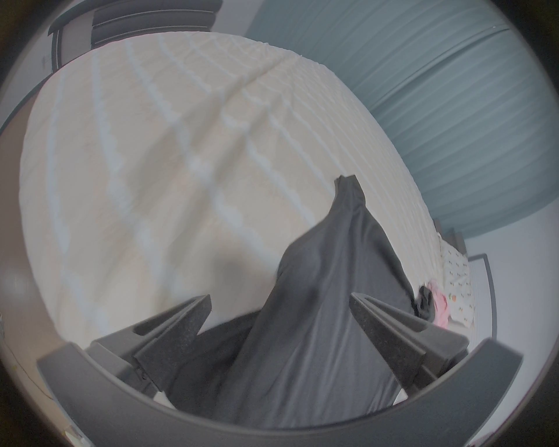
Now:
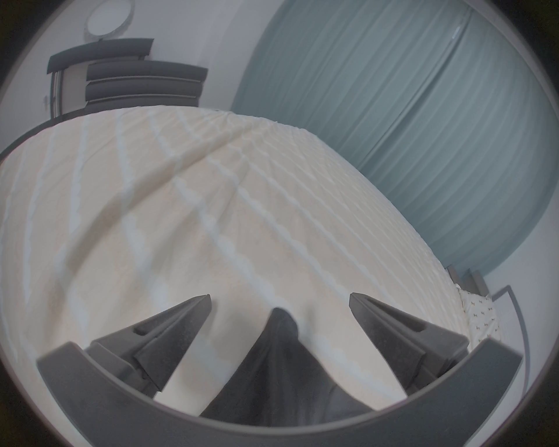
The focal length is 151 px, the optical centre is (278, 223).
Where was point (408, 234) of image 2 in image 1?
[402, 170]
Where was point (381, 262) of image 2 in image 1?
[375, 163]
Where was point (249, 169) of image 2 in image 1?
[295, 86]
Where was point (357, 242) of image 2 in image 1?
[360, 145]
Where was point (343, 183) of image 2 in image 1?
[354, 113]
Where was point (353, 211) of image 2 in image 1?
[359, 131]
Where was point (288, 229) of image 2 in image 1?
[322, 120]
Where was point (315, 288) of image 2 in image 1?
[338, 148]
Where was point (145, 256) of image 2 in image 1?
[264, 106]
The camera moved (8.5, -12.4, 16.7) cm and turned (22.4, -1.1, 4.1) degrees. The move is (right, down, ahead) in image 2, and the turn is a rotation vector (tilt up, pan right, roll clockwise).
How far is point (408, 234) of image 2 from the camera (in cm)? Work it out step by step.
In image 1: (402, 170)
Lens distortion: too large to triangulate
Estimated depth ≈ 57.9 cm
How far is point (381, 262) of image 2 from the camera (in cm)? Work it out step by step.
In image 1: (375, 163)
Lens distortion: too large to triangulate
Estimated depth ≈ 27.9 cm
